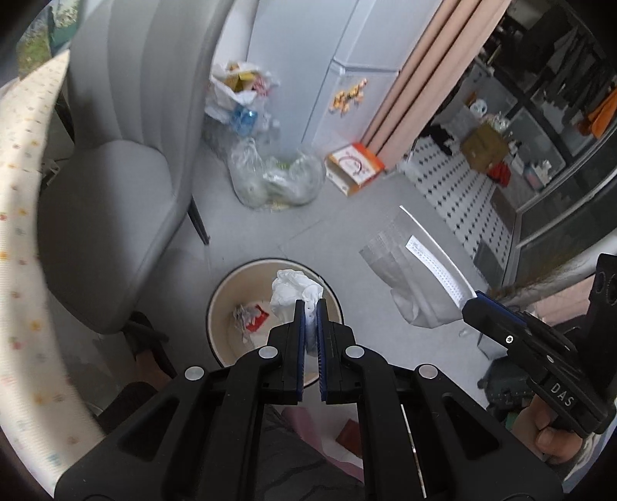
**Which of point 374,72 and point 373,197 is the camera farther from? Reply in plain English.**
When point 374,72 and point 373,197 are compared by camera distance, the farther is point 373,197.

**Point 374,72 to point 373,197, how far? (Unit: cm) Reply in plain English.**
distance from point 374,72 to point 373,197 is roughly 63.5 cm

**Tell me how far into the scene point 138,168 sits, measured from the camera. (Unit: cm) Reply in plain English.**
The distance from the camera to point 138,168 is 40.3 cm.

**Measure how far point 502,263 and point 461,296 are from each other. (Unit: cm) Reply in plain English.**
In the real scene, point 502,263 and point 461,296 are separated by 187.6 cm, point to point.

